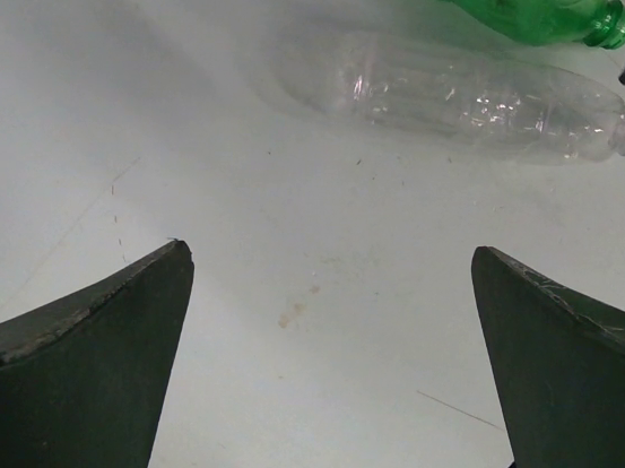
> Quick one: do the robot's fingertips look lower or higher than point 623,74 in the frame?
lower
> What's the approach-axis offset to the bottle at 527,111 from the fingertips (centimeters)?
17.5 cm
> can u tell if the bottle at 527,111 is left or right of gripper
right
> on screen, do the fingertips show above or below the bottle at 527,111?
below
